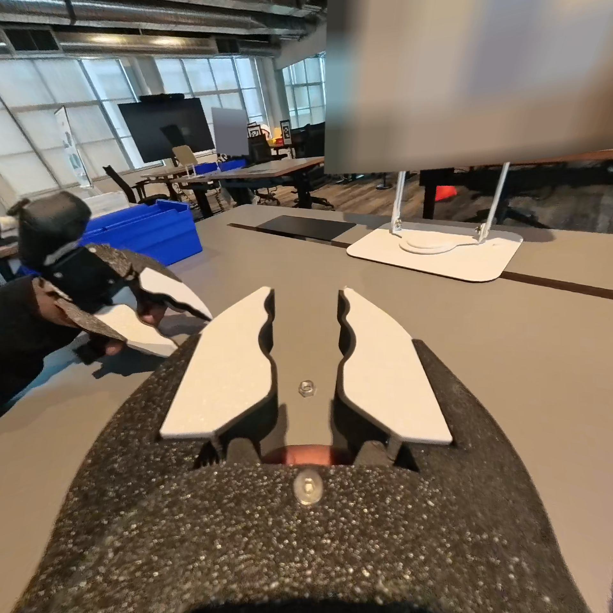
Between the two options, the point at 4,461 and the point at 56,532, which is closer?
the point at 56,532

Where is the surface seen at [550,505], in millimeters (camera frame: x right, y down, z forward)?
(135, 110, 143)

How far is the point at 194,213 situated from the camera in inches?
185.65

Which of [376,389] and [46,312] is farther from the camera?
[46,312]

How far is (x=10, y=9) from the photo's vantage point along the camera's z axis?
314.0cm

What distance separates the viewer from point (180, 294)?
0.297 meters

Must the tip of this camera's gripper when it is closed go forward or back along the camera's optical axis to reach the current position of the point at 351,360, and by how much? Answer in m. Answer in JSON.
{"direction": "back", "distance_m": 0.062}

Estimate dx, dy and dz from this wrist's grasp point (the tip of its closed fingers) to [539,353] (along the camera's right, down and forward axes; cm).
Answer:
(20.1, 5.1, 7.8)

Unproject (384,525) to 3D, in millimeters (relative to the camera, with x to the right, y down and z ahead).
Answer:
(13, 37, 44)

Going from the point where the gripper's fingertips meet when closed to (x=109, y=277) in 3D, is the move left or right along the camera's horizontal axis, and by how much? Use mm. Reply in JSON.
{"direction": "left", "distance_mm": 208}

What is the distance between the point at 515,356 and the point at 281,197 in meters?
4.796

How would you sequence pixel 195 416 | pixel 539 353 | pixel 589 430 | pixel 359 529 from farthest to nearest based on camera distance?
pixel 539 353
pixel 589 430
pixel 195 416
pixel 359 529

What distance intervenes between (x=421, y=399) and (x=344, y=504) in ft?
0.115

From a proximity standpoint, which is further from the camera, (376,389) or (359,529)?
(376,389)

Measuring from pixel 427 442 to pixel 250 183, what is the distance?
300.2 cm

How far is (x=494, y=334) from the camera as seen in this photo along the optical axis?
247mm

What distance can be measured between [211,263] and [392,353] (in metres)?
0.498

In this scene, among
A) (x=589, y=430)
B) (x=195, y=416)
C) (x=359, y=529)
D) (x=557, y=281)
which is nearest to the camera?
(x=359, y=529)

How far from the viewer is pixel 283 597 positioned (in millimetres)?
37

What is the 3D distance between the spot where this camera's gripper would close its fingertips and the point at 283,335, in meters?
0.164

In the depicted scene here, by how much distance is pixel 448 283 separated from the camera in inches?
12.89

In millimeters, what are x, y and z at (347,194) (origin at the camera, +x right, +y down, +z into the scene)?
(634, -1743, 4006)

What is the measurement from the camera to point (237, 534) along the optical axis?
43mm

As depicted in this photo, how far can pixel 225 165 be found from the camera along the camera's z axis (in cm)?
327.5

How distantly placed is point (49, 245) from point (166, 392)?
0.759 ft

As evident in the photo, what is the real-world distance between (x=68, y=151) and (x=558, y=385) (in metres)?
2.672

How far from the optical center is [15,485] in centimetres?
20.6
